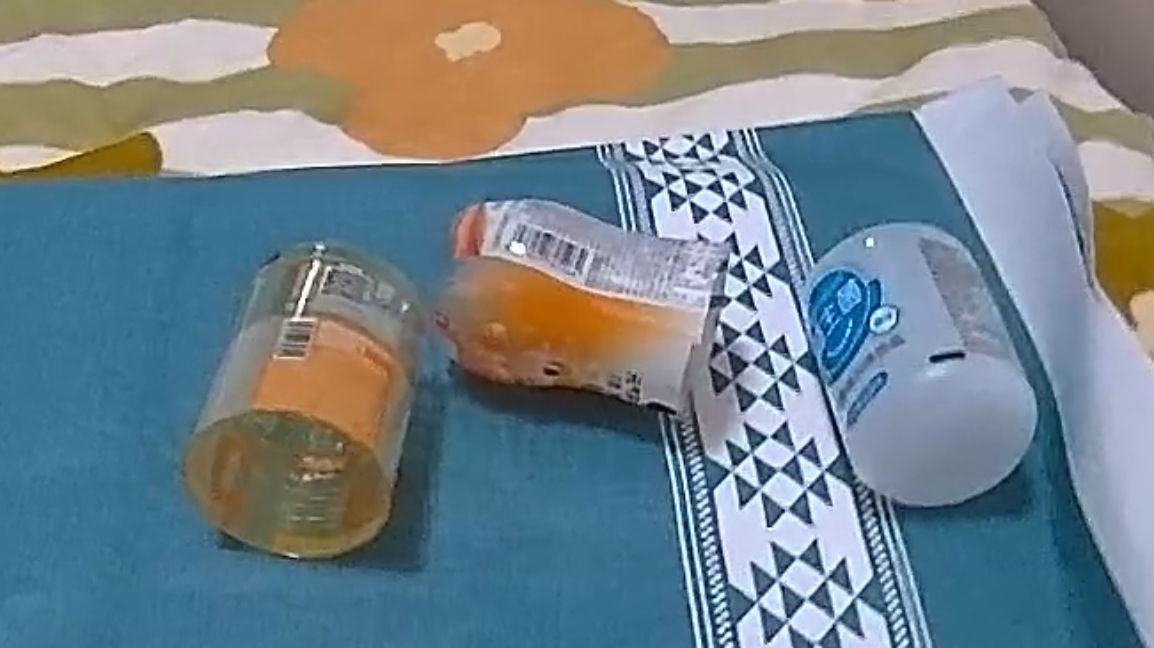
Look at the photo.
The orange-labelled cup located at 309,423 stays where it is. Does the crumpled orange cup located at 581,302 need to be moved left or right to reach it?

left

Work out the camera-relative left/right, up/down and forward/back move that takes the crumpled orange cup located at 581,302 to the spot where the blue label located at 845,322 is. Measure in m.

right 0.084 meters, down 0.004 meters and back 0.001 meters

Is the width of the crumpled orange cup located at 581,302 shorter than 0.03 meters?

no

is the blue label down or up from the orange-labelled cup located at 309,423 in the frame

up

